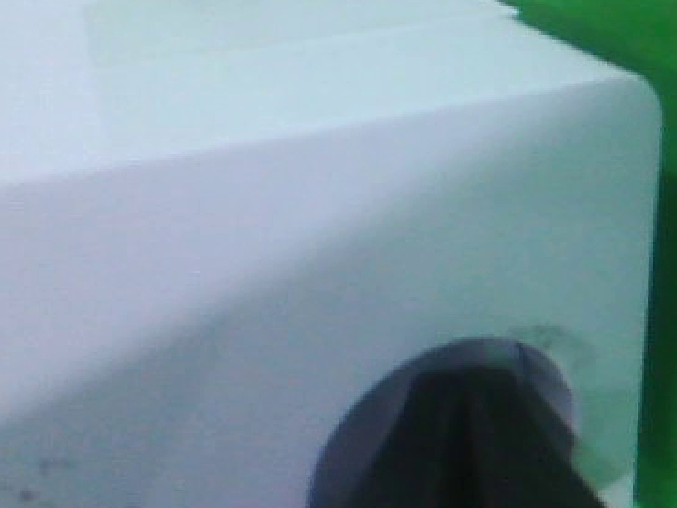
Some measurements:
(1) Estimate the camera's range to pixel column 516, row 187.
Solution: About 3.8 in
(2) What's the depth to pixel column 597, row 226?
Solution: About 4.1 in
(3) What is the true 3D distance from pixel column 602, row 156 to pixel column 534, row 455?
Solution: About 1.3 in
